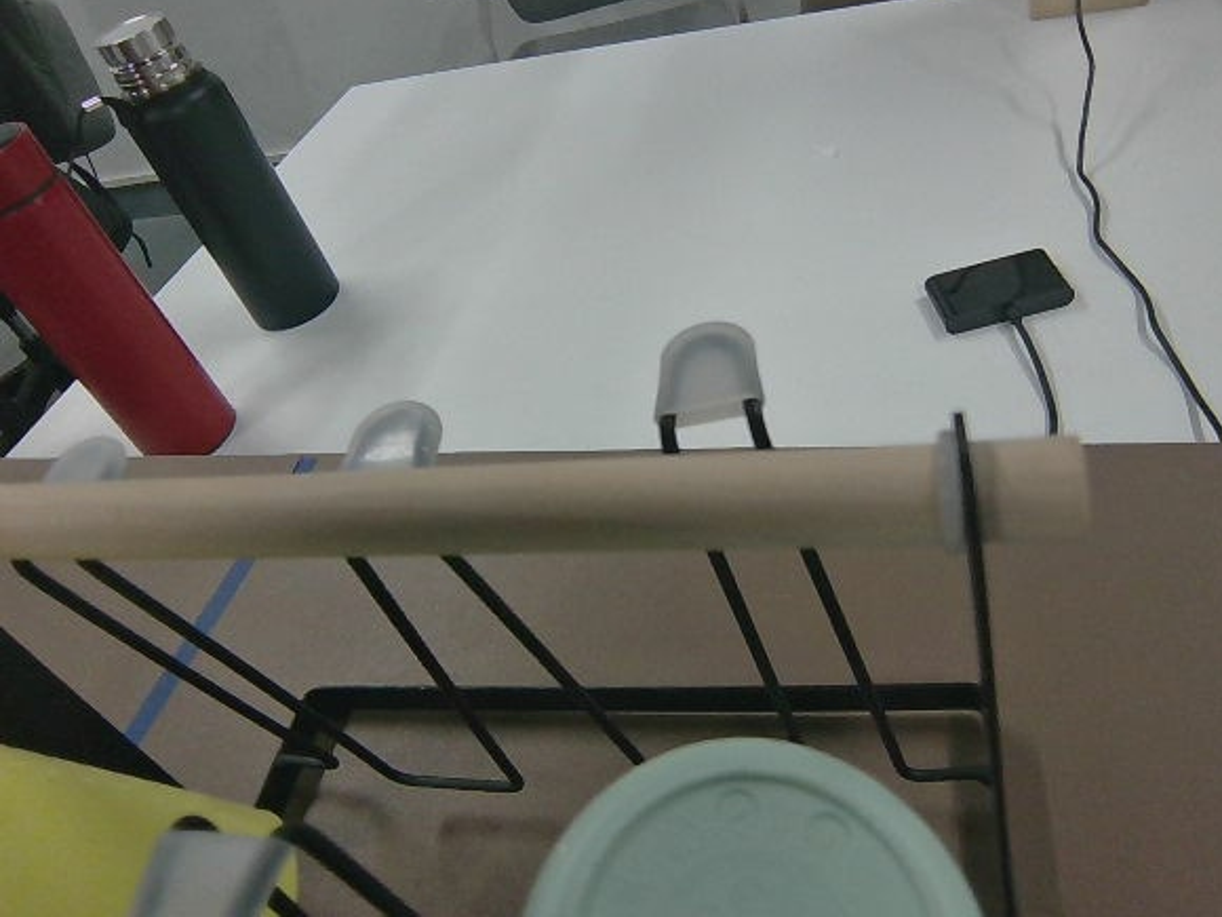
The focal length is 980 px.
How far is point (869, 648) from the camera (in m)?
0.32
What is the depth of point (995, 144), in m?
0.71
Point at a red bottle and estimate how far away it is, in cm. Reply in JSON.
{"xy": [68, 279], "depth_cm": 56.7}
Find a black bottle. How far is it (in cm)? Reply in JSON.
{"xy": [180, 114], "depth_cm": 64.9}
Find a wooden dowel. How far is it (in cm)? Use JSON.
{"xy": [780, 496], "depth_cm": 13.5}
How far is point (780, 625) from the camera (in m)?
0.33
